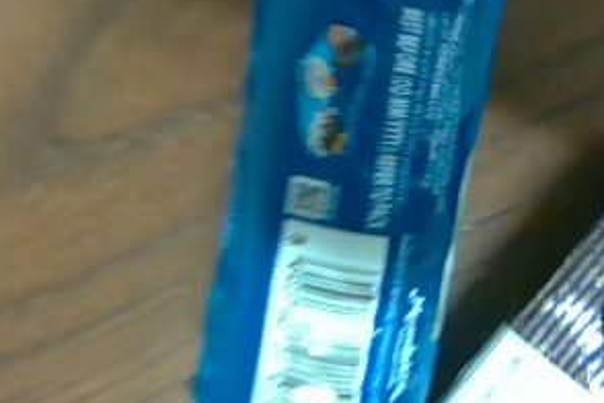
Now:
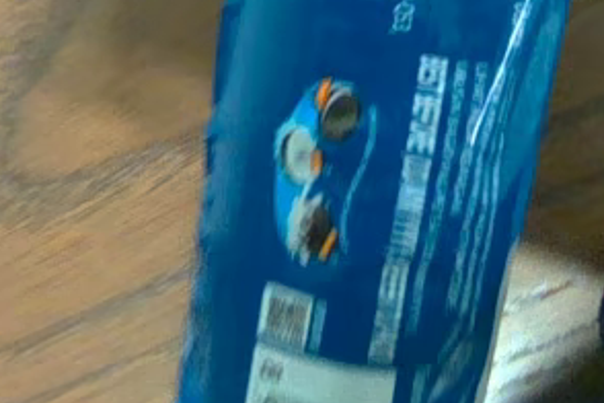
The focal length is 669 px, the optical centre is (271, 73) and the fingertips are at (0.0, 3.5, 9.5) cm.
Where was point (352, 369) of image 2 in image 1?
[357, 235]
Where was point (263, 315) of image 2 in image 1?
[291, 199]
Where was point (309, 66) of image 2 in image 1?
[325, 17]
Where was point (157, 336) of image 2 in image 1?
[182, 271]
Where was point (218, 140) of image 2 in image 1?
[256, 76]
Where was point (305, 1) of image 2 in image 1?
out of view
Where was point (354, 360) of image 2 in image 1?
[358, 230]
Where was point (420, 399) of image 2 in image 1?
[405, 260]
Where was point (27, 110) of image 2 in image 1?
[72, 82]
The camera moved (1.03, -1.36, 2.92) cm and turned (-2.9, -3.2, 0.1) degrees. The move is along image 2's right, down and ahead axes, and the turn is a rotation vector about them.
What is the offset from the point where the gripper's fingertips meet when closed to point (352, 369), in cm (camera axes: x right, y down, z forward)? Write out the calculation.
In image 1: (357, 235)
Lens distortion: small
With the camera's turn undone = (357, 235) rotated by (2.9, 3.2, -0.1) degrees = (394, 201)
Parallax in y = 201 - 369 = -168 px
Pixels from centre = 201 - 73 = 128 px
Depth = (focal length * move down - pixels from centre * move ahead) / parallax = (669 * (-1.36) - 128 * 2.92) / (-168) = (-909.84 - 373.76) / (-168) = -1283.6 / (-168) = 7.6 cm
Right of the camera = (x - centre x) * depth / focal length = (352 - 271) * 7.6 / 669 = 0.9 cm
Down from the camera = (y - centre y) * depth / focal length = (369 - 73) * 7.6 / 669 = 3.4 cm
From the fingertips = (right, down, depth) - fingertips = (0.9, 3.4, 7.6) - (0.0, 3.5, 9.5) = (0.9, -0.1, -1.9) cm
Between the fingers? yes
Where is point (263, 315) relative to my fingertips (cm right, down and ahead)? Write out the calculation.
In image 1: (291, 199)
Lens distortion: small
With the camera's turn undone = (291, 199) rotated by (2.9, 3.2, -0.1) degrees = (328, 165)
Parallax in y = 165 - 315 = -150 px
Pixels from centre = 165 - 73 = 92 px
Depth = (focal length * move down - pixels from centre * move ahead) / parallax = (669 * (-1.36) - 92 * 2.92) / (-150) = (-909.84 - 268.64) / (-150) = -1178.48 / (-150) = 7.9 cm
Right of the camera = (x - centre x) * depth / focal length = (263 - 271) * 7.9 / 669 = -0.1 cm
Down from the camera = (y - centre y) * depth / focal length = (315 - 73) * 7.9 / 669 = 2.9 cm
From the fingertips = (right, down, depth) - fingertips = (-0.1, 2.9, 7.9) - (0.0, 3.5, 9.5) = (-0.1, -0.6, -1.6) cm
Between the fingers? maybe
